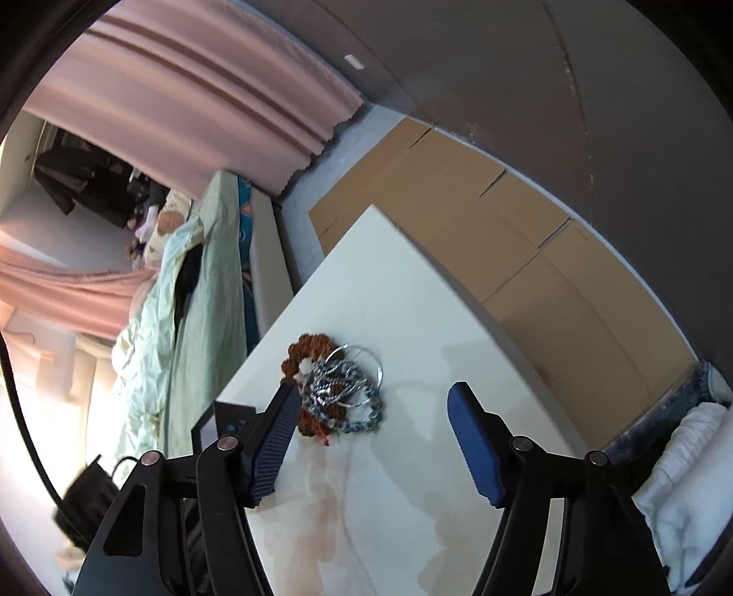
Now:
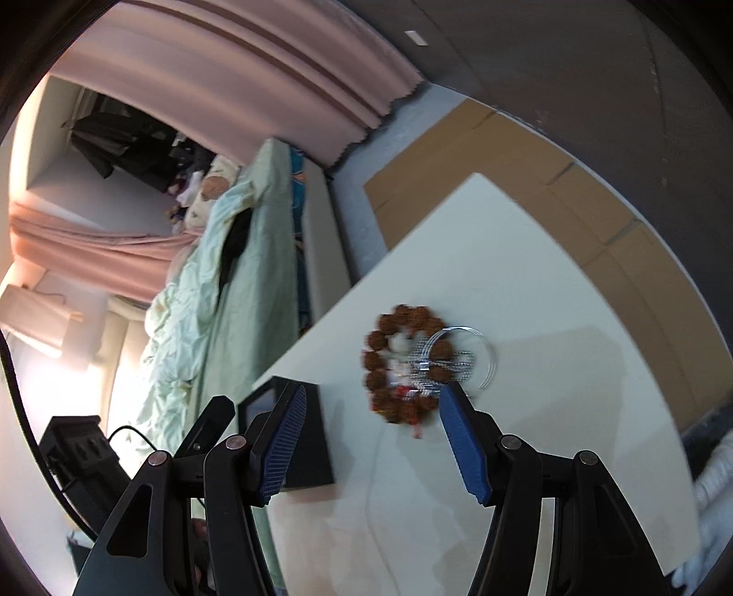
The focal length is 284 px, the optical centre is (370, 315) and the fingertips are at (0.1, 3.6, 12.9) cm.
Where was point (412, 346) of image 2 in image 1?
[314, 368]
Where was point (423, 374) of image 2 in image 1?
[322, 392]
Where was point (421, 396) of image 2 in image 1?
[322, 411]
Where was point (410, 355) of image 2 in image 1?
[313, 376]
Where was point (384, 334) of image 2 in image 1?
[294, 361]
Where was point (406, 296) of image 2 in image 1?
[314, 324]
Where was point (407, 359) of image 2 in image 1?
[312, 380]
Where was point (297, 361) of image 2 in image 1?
[238, 387]
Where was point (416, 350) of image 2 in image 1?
[316, 372]
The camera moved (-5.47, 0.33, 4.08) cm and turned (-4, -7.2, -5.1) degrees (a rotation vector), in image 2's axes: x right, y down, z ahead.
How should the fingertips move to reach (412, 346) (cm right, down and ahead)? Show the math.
Match in image 1: (314, 368)
Lens distortion: small
With the camera's turn undone = (314, 368) rotated by (4, 7.2, 5.1) degrees = (347, 344)
Shift in x = 347 - 412 = -65 px
Pixels from centre = 347 - 370 = -23 px
Depth = (focal length * move right - pixels from centre * move ahead) / shift = (284 * (-5.47) - (-23) * 4.08) / (-65) = (-1553.48 - (-93.84)) / (-65) = -1459.64 / (-65) = 22.5 cm
Right of the camera = (x - centre x) * depth / focal length = (412 - 370) * 22.5 / 284 = 3.3 cm
Down from the camera = (y - centre y) * depth / focal length = (346 - 315) * 22.5 / 284 = 2.5 cm
Offset = (right, down, depth) - fingertips = (3.3, 2.5, 22.5) - (0.1, 3.6, 12.9) = (3.2, -1.1, 9.6) cm
If I closed now, would that point be between the fingertips? no
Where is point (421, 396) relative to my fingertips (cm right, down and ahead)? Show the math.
Match in image 1: (322, 411)
Lens distortion: too large to triangulate
Depth by eye: about 19.4 cm
Right of the camera: about 3.6 cm
Down from the camera: about 5.8 cm
Offset = (right, down, depth) - fingertips = (3.6, 5.8, 19.4) - (0.1, 3.6, 12.9) = (3.5, 2.2, 6.5) cm
If I closed now, would that point be between the fingertips? no
